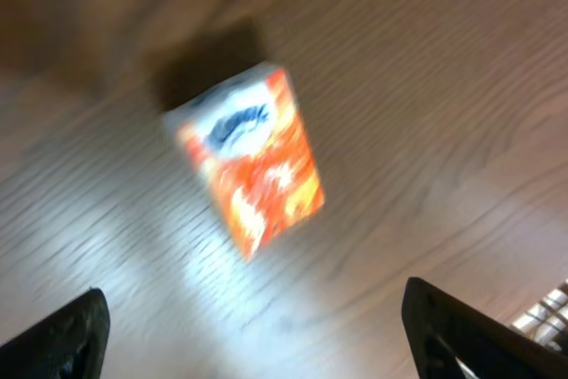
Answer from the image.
1. Compute the distance along the gripper's forward axis from the finger tips to the packet. In cm, please.
6.5
2. How far left or right should I steer the arm to line up with the packet, in cm?
left: 0.4
3. How much up-down offset separates the packet from the TCP's approach line in the tool frame, in cm?
up: 3.4
